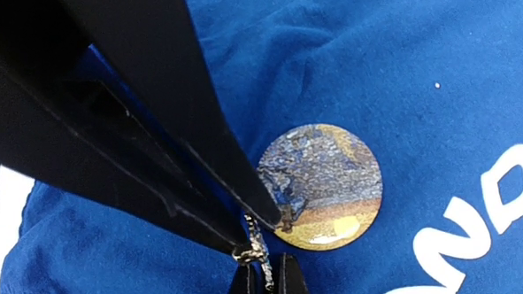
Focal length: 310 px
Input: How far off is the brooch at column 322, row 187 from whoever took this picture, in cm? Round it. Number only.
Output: 9
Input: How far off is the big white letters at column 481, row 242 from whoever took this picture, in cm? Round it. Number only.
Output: 8
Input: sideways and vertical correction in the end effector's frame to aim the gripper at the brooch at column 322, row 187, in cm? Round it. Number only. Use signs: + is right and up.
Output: [2, 3]
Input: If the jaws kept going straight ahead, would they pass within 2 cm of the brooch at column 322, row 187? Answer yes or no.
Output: No
